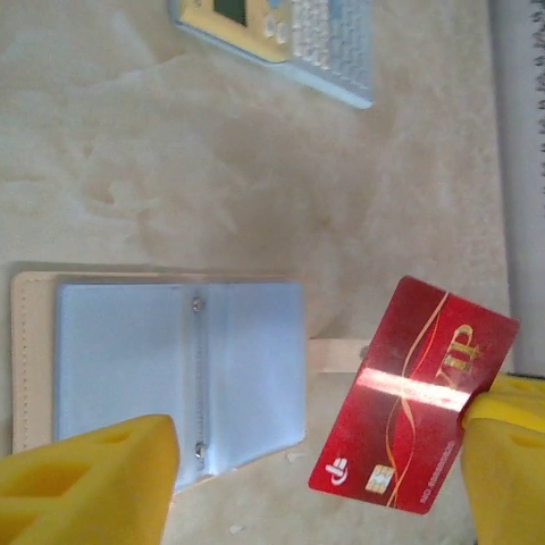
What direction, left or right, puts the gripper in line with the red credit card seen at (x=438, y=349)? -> Right
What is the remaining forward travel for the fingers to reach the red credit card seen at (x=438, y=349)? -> 63 mm
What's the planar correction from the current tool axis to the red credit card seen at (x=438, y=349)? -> Right by 42 mm; down by 21 mm
